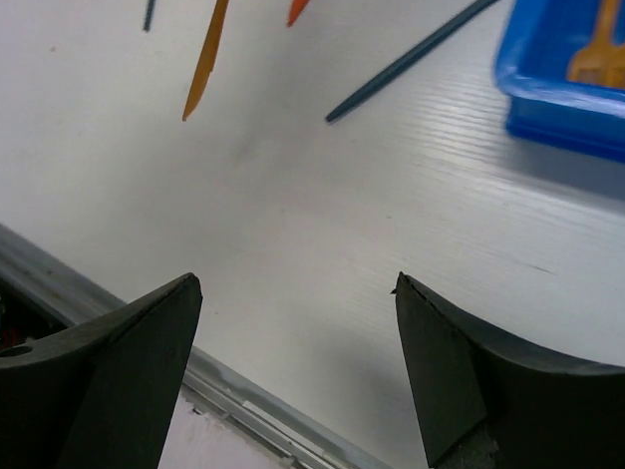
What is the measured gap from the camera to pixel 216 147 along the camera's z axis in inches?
12.60

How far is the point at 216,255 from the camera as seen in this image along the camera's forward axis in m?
0.319

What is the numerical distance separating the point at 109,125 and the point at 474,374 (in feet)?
1.317

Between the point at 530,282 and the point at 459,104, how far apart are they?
0.377 feet

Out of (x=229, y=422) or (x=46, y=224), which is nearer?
(x=229, y=422)

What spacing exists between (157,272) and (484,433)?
323 millimetres

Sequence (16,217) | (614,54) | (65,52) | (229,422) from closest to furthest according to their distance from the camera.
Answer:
(614,54)
(229,422)
(65,52)
(16,217)

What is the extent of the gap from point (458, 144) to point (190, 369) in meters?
0.274

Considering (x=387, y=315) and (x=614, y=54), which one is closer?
(x=614, y=54)

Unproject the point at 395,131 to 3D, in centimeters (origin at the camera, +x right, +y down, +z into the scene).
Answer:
(5.4, -6.8, 25.7)

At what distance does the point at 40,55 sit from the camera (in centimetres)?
42.7

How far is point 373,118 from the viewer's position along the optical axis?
263 mm

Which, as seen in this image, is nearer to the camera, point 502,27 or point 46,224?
point 502,27

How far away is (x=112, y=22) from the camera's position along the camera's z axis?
1.238ft

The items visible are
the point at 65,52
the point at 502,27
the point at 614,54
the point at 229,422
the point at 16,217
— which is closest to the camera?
the point at 614,54

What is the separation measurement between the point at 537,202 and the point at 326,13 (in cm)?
19.2

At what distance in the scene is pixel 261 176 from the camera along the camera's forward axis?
301 mm

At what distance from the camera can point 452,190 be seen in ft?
0.790

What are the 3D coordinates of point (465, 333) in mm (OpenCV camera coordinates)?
(35, 23, 88)

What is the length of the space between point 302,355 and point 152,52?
11.69 inches

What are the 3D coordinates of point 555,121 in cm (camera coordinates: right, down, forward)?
(11.5, -5.3, 18.2)

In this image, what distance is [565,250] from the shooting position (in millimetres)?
214

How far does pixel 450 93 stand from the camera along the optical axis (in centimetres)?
24.2
